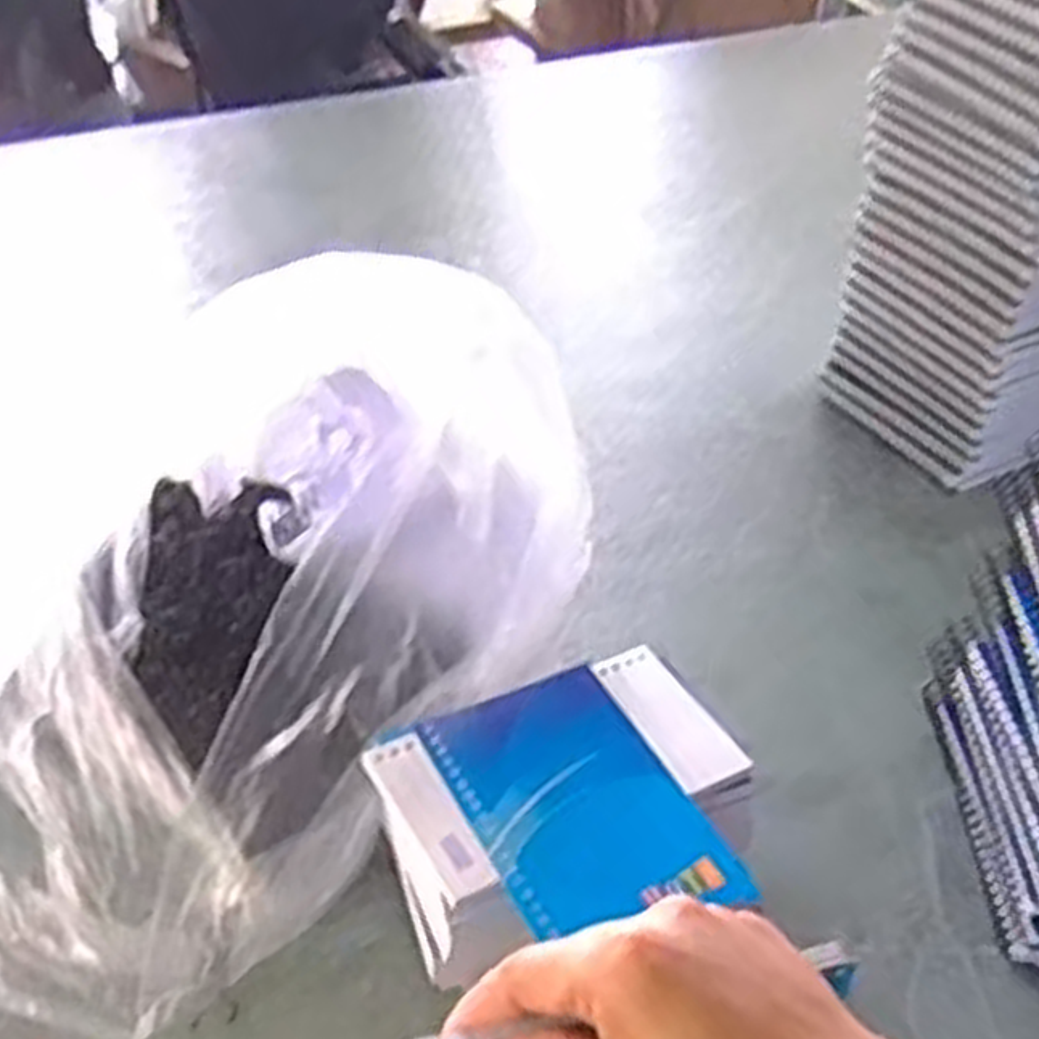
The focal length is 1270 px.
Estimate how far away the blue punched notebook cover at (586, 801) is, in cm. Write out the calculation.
Edges: (419, 725), (755, 903)
Actual span ≈ 14.2 cm
Span in pixels = √((755 − 419)² + (903 − 725)²) = 380 px
Distance from the camera = focal length × actual span / span in pixels = 1270 × 14.2 / 380 = 47.5 cm
